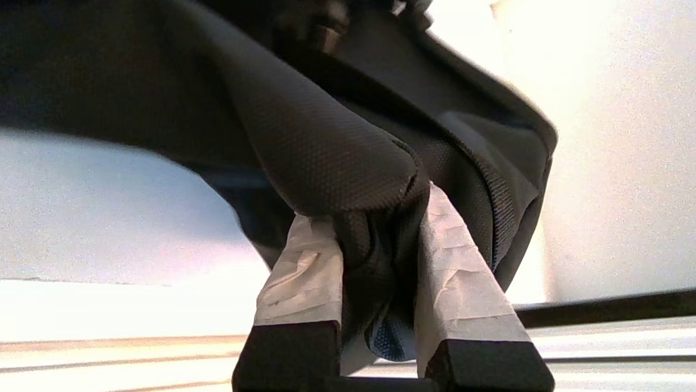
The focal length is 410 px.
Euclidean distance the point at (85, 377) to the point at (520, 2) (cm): 87
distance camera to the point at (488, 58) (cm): 67
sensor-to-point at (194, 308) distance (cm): 69
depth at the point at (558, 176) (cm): 56
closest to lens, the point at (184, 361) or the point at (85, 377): point at (85, 377)
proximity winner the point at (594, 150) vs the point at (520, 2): point at (594, 150)
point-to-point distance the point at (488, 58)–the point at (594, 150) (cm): 23
